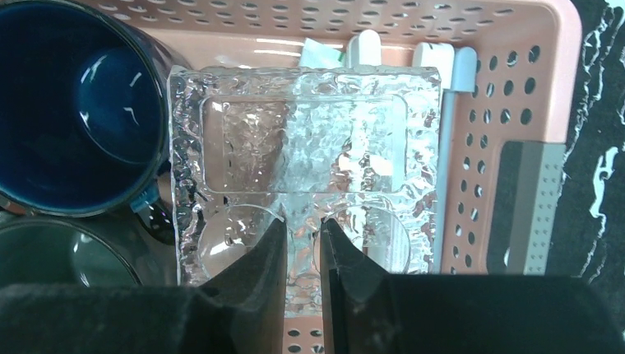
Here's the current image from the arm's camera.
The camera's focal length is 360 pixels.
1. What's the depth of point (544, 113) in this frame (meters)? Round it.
About 0.16m.
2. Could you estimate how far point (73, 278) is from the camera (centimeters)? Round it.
About 23cm.
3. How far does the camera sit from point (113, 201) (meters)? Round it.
About 0.15m.
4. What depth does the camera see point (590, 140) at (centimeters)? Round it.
About 25cm.
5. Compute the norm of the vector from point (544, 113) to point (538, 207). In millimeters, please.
About 44mm.
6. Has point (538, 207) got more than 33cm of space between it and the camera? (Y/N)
N.
